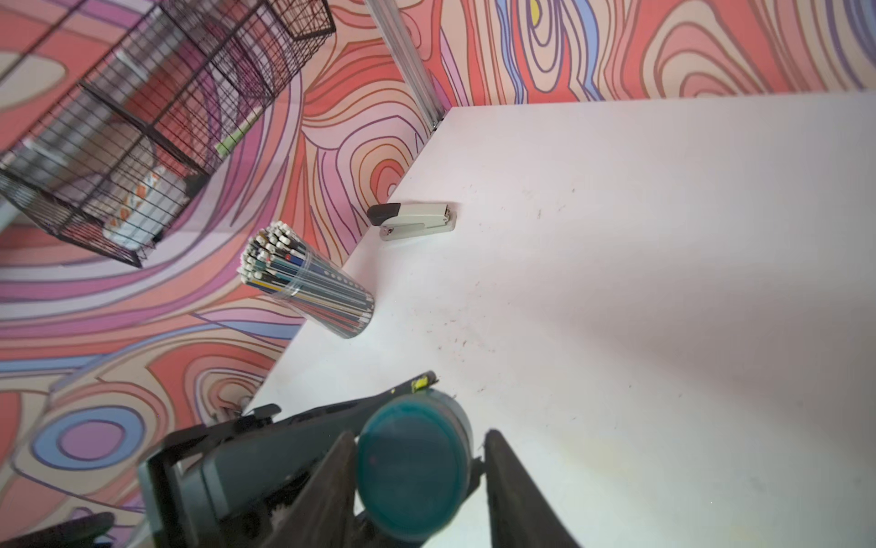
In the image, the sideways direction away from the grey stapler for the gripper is right.
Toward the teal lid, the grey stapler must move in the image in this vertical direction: down.
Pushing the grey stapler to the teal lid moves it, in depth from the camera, closer
